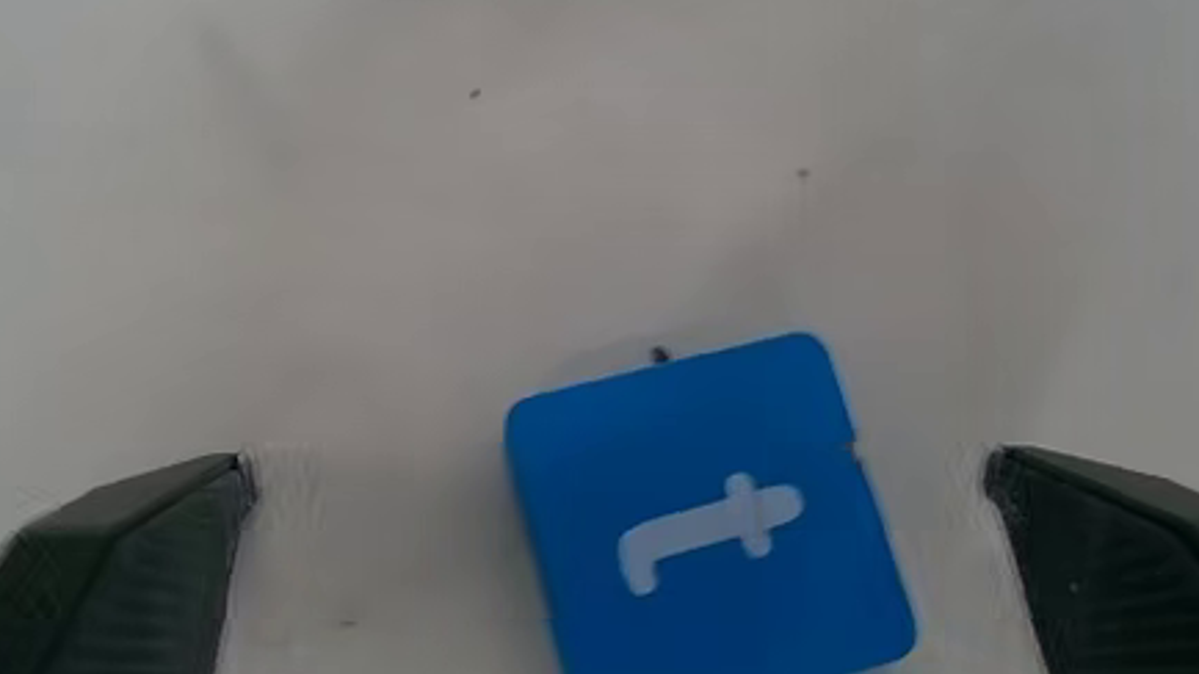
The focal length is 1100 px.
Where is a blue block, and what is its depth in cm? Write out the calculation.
Position in the image: (711, 542)
Edges: (543, 580), (866, 481)
Size in pixels = sqrt((866 - 543)^2 + (580 - 481)^2) = 338 px
Physical size: about 3.1 cm
Distance = focal length * physical size / size in pixels = 1100 * 3.1 / 338 = 10.1 cm
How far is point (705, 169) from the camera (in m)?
0.123
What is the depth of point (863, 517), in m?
0.100
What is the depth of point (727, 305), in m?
0.119
